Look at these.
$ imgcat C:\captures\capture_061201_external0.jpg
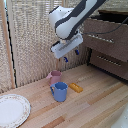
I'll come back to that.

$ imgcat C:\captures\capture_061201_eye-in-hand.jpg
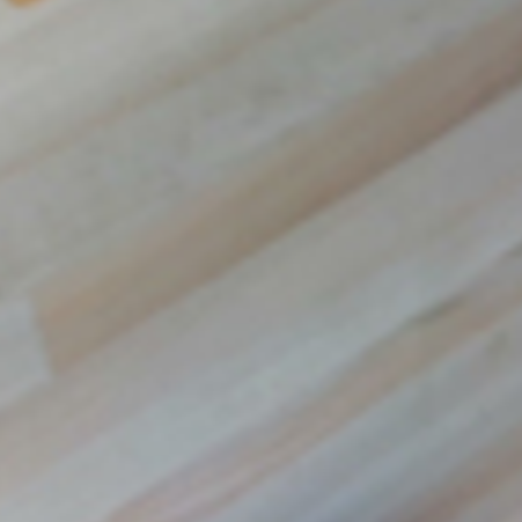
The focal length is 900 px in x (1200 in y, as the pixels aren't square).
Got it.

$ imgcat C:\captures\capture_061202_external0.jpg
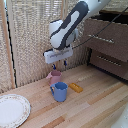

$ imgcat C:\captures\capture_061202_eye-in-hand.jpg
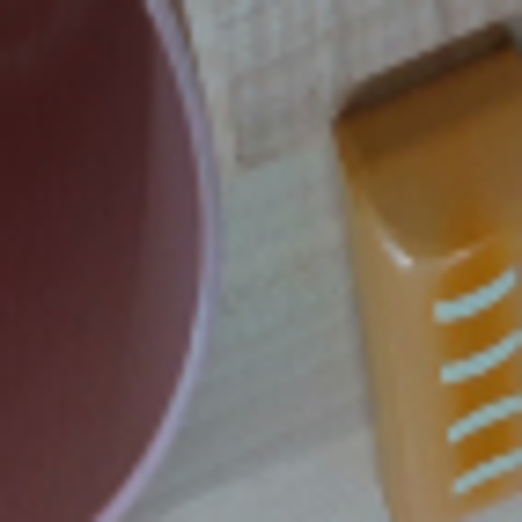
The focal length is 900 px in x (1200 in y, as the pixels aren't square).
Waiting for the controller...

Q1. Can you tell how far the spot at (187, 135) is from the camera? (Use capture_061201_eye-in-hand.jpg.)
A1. 13.5 inches

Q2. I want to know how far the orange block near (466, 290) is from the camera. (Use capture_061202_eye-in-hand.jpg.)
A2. 8.1 inches

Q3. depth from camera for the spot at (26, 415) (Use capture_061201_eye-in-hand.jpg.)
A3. 14.3 inches

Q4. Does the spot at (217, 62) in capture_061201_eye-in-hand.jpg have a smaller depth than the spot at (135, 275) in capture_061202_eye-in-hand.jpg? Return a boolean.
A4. false

